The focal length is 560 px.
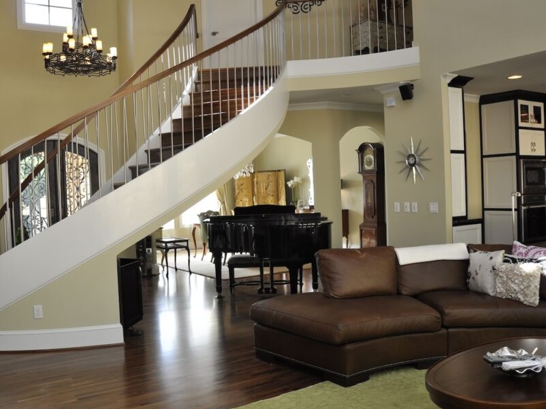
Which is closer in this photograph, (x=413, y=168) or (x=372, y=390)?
(x=372, y=390)

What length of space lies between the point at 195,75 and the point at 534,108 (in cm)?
461

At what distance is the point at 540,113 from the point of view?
7818 millimetres

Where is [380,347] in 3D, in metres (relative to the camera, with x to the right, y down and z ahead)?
(0.76, 1.01, 3.99)

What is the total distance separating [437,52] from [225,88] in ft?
8.52

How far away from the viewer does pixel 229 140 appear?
5699 millimetres

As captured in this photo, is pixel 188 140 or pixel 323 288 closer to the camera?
pixel 323 288

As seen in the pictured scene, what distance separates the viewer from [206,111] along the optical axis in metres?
6.74

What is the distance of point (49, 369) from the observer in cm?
441

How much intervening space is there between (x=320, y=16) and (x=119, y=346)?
607cm

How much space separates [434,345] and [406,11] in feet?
21.6

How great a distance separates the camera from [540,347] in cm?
324

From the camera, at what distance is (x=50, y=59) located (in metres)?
6.77

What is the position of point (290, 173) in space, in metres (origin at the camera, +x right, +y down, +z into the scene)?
(0.40, -0.74, 13.16)

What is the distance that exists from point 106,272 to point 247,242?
2.08 meters

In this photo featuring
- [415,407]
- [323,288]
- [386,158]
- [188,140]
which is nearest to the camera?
[415,407]

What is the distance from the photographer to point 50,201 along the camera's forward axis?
27.0 ft

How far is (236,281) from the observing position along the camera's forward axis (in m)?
7.97

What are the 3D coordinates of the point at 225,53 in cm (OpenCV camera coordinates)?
(-74, -234, 865)

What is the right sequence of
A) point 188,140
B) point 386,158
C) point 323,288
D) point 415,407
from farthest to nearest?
point 386,158
point 188,140
point 323,288
point 415,407

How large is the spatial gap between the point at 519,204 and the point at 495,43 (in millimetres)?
2433

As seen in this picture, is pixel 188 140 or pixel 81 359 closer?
pixel 81 359

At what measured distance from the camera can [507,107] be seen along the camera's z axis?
24.5 ft
